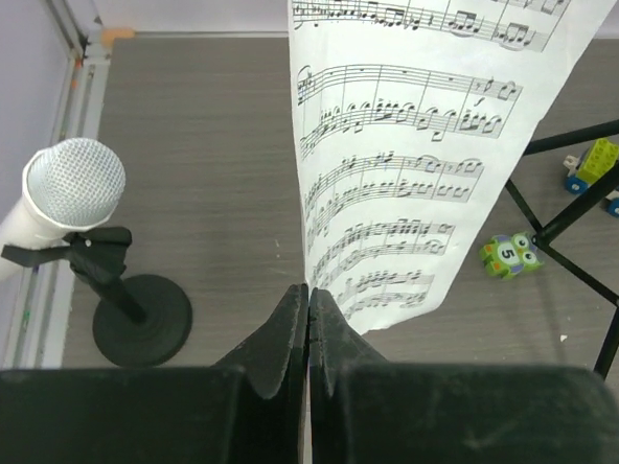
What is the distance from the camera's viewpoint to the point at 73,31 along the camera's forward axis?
709 mm

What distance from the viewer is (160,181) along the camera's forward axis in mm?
605

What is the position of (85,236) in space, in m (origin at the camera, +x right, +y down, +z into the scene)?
(-0.161, 0.003, 0.324)

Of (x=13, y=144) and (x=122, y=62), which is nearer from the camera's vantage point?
(x=13, y=144)

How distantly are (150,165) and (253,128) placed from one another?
0.501 ft

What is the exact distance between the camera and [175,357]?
1.656ft

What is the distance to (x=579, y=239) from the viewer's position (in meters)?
0.601

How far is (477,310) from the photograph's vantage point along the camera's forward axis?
54.9 centimetres

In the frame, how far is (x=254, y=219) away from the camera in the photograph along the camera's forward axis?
587 millimetres

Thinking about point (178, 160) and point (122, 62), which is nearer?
point (178, 160)

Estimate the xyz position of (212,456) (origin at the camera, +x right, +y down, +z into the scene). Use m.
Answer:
(-0.007, 0.016, 0.031)

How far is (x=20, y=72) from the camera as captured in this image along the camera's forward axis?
58.6 centimetres

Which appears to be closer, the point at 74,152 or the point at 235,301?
the point at 74,152

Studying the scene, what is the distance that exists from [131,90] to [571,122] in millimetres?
669

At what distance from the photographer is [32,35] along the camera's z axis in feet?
2.040

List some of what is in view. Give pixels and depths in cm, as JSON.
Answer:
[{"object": "black round-based mic mount", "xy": [138, 320], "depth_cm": 49.6}]

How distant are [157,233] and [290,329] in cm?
50.6

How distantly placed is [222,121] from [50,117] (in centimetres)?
24.9
